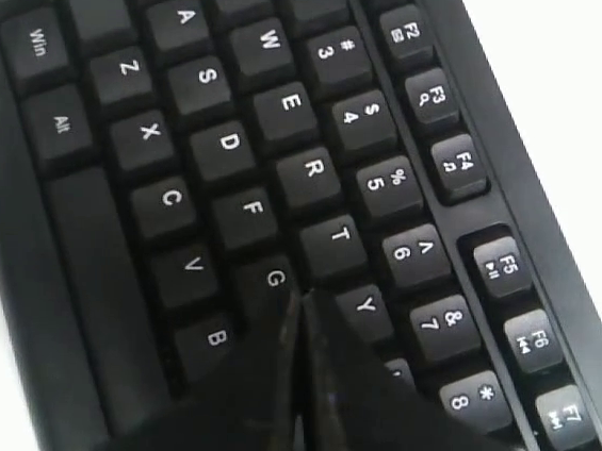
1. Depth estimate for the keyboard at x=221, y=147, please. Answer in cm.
13.9 cm.
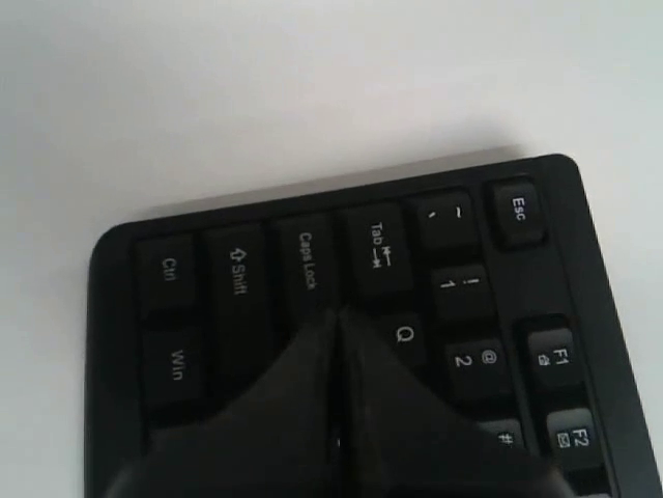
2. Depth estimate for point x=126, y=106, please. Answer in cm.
16.7 cm.
